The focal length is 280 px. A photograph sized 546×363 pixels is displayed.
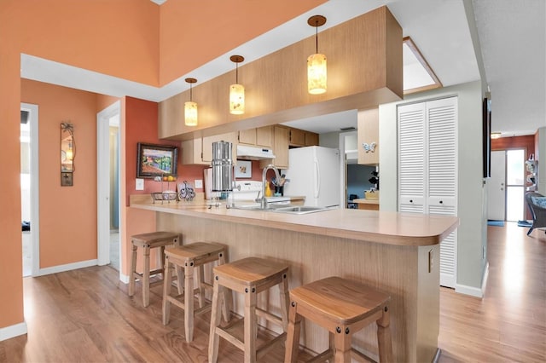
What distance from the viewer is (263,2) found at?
1.94m

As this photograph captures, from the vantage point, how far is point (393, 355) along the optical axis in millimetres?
1479

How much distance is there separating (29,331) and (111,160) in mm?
4911

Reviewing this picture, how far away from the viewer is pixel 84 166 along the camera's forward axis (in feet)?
12.5

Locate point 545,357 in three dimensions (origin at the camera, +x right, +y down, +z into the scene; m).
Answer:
(1.75, 1.13, 1.82)

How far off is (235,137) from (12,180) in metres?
2.54

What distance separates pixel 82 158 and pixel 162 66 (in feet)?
6.17

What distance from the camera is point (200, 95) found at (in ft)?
9.54

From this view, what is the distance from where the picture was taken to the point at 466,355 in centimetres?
183

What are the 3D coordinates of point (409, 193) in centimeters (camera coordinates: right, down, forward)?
(152, 13, 315)

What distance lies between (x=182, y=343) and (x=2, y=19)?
2.70 meters

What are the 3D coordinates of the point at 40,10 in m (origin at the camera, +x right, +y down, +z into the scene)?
(-1.84, -1.35, 2.23)

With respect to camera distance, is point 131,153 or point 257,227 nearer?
point 257,227

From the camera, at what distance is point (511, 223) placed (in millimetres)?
7430

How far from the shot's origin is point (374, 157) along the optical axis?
3.37 meters

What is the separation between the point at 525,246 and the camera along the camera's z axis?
4.88m

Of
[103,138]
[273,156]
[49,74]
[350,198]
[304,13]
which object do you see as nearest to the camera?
[304,13]

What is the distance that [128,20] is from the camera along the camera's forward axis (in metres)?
2.70

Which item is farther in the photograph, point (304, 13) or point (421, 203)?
point (421, 203)

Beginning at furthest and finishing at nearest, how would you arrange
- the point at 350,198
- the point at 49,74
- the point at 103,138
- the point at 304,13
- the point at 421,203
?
the point at 350,198
the point at 103,138
the point at 421,203
the point at 49,74
the point at 304,13

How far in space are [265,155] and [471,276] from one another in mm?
3130

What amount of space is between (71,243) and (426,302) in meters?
4.08

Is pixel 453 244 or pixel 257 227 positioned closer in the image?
pixel 257 227
